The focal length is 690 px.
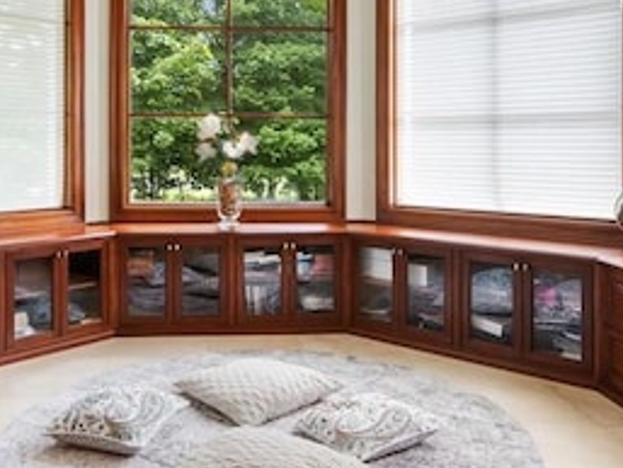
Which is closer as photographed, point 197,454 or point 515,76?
point 197,454

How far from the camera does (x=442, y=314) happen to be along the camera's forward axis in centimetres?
466

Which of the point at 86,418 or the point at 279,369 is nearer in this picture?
the point at 86,418

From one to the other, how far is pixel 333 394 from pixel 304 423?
50 centimetres

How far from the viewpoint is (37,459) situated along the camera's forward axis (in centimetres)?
301

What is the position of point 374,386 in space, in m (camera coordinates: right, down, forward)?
(0.34, 0.83, 4.00)

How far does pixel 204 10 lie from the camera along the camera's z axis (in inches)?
198

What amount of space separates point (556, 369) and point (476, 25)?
2.26 m

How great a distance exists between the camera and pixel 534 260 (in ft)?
13.8

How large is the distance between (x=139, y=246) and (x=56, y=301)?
0.67m

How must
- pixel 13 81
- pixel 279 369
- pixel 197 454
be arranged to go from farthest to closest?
1. pixel 13 81
2. pixel 279 369
3. pixel 197 454

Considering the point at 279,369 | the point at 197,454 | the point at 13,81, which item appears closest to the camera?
the point at 197,454

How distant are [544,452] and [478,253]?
1.42 m

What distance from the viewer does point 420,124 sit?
5.02 metres

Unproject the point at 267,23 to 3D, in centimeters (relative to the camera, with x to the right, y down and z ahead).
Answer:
(-34, -161, 509)

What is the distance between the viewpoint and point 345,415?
3.22 metres

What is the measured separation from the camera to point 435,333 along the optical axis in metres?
4.70

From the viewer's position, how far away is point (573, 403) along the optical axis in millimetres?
3893

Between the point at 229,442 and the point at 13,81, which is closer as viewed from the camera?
the point at 229,442

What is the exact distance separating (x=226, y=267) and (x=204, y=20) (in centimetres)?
186

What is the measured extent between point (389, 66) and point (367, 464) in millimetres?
2991

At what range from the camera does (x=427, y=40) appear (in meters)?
4.92

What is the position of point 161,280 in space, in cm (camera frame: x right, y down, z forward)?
(-108, 31, 487)
